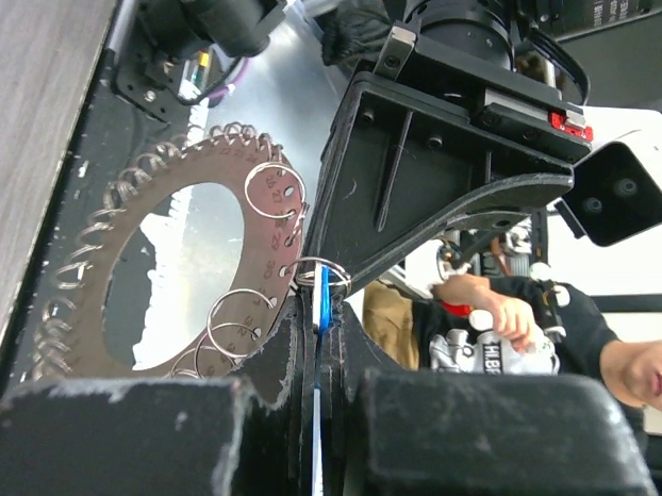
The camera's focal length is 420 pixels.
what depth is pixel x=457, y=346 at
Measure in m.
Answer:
Roughly 1.102 m from the viewpoint.
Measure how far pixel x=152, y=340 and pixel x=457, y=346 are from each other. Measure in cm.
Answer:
The distance is about 87.1 cm.
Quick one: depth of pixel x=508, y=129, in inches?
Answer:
Maybe 6.5 in.
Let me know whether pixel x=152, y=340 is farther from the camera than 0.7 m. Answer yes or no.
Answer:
No
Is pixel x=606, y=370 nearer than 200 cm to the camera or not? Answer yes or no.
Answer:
Yes
